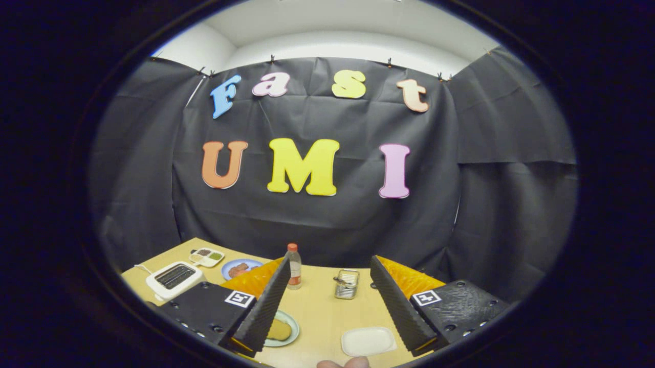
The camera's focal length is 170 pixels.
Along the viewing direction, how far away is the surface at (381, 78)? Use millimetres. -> 765mm.
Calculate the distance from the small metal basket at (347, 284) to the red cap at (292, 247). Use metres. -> 0.259m.
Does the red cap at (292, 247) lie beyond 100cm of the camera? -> Nope.
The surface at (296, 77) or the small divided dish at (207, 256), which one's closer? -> The small divided dish at (207, 256).
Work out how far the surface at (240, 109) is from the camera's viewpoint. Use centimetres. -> 79.0cm.
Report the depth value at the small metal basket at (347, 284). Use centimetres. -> 50.2cm.
